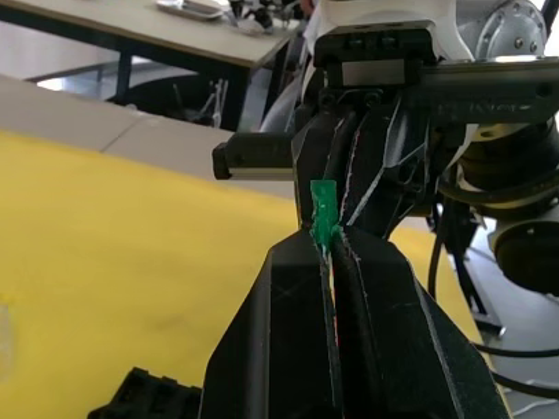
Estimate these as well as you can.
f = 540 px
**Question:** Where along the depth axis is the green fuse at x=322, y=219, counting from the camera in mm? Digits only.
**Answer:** 100

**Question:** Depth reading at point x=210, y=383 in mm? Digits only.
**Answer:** 63

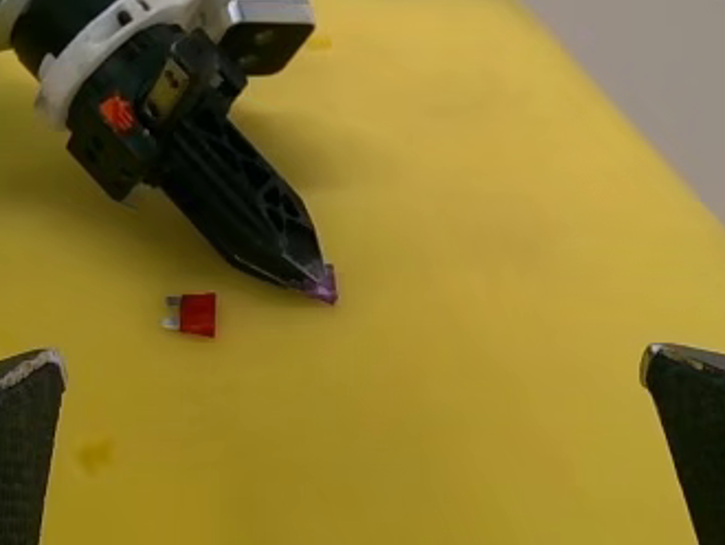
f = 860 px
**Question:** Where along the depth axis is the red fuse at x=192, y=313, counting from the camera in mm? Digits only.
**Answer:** 295

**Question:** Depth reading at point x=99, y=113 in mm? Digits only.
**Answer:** 285

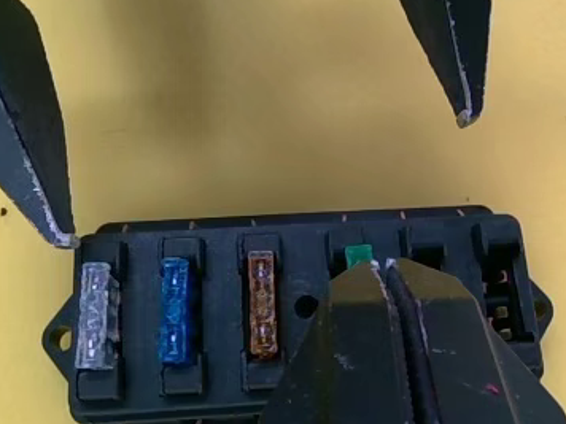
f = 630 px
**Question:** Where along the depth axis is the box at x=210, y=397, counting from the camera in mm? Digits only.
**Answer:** 113

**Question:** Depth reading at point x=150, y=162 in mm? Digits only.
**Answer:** 157

